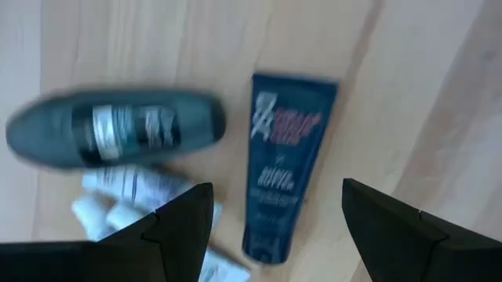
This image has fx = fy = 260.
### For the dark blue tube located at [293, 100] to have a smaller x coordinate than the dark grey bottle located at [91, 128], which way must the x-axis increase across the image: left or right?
left

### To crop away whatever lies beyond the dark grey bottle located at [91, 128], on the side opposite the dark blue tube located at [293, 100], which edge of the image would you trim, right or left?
left

